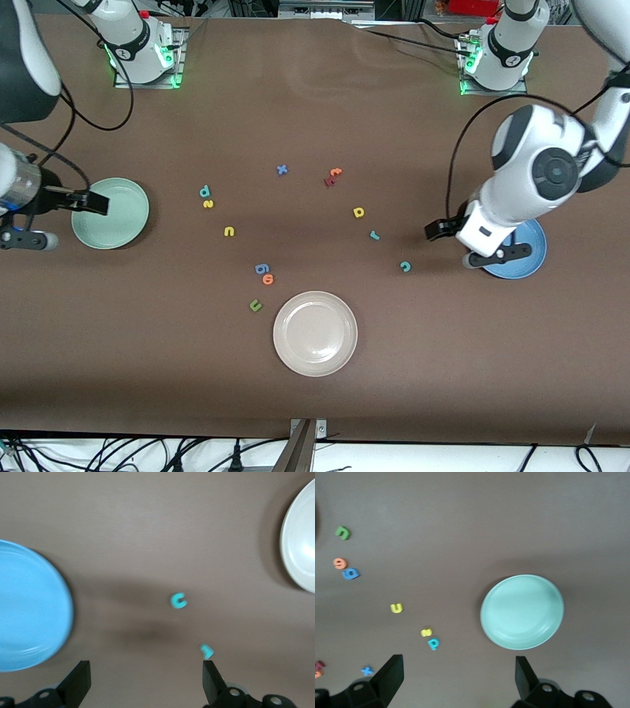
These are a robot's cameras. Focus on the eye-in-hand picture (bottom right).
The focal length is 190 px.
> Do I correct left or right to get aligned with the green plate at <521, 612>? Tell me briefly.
The green plate at <521, 612>? right.
